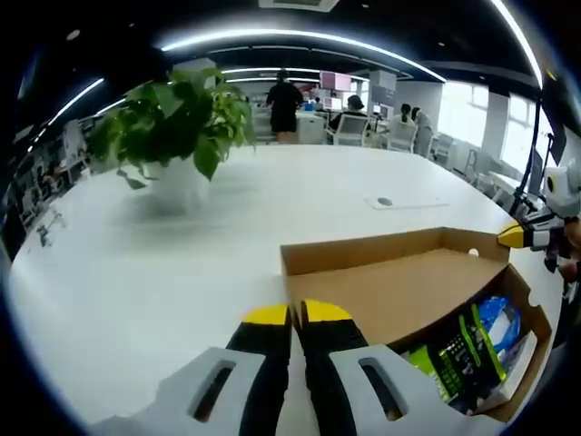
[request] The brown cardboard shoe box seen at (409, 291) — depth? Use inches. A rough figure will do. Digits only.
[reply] 7
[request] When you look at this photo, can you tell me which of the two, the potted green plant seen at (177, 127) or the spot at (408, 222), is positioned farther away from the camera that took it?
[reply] spot at (408, 222)
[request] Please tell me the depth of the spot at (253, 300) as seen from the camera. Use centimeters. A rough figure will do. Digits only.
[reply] 22
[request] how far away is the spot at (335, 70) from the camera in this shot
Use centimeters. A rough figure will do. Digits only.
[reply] 491
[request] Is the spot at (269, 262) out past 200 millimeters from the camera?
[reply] Yep
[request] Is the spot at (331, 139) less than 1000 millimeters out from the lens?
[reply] Nope
